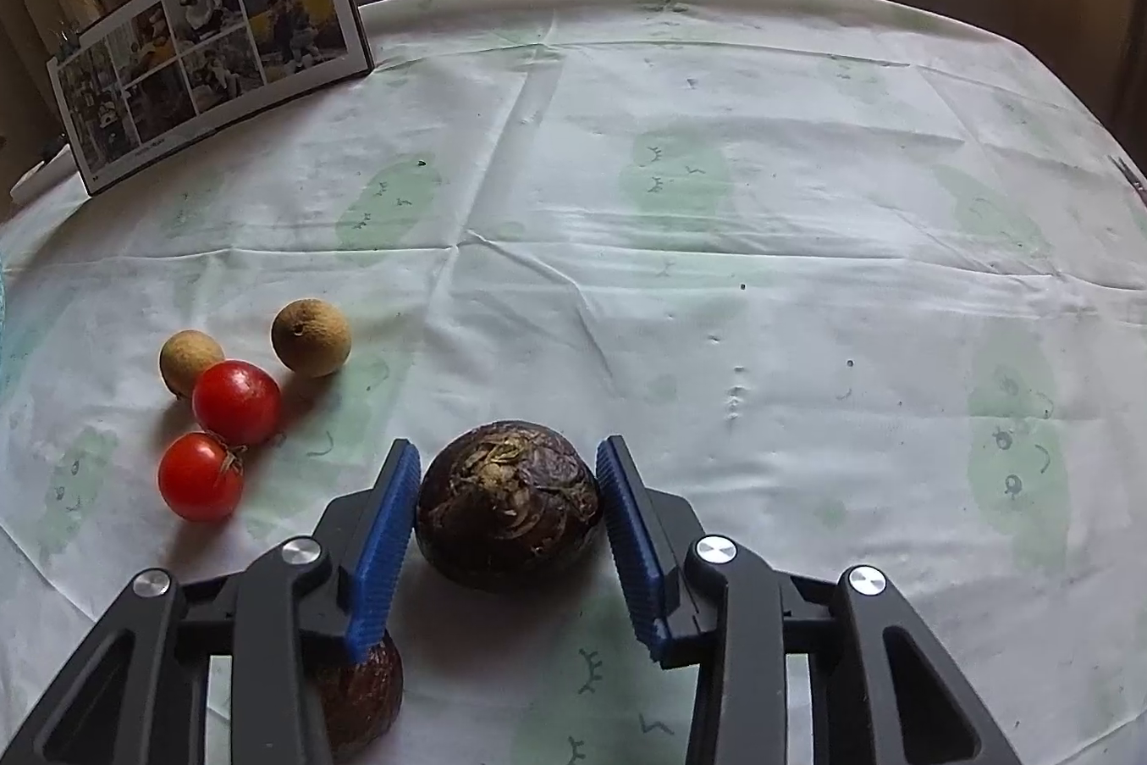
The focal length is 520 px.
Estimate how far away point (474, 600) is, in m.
0.111
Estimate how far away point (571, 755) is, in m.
0.082
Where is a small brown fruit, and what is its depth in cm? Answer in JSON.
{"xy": [312, 338], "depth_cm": 15.2}
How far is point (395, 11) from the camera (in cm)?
38.1
